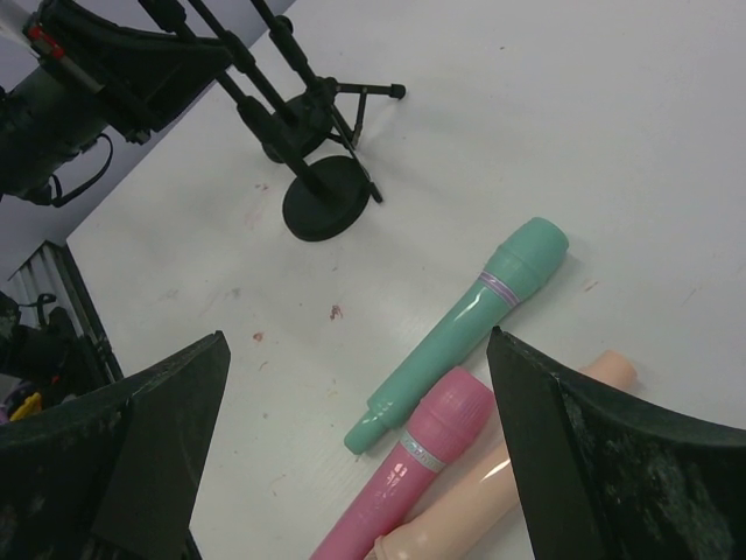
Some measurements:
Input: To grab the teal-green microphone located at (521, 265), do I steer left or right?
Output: right
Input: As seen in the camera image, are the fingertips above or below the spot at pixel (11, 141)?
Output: below
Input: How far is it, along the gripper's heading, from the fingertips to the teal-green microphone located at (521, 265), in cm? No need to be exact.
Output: 15
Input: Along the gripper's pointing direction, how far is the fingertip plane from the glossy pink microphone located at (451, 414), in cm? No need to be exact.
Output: 5
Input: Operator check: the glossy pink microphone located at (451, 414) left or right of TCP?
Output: right
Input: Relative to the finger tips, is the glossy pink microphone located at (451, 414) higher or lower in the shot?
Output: lower
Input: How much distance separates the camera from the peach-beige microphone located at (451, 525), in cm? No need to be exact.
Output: 29
